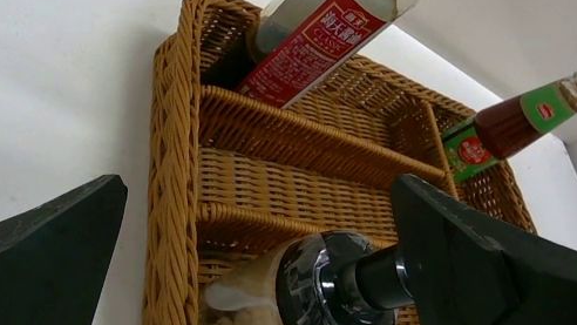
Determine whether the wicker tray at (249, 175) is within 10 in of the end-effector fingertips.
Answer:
yep
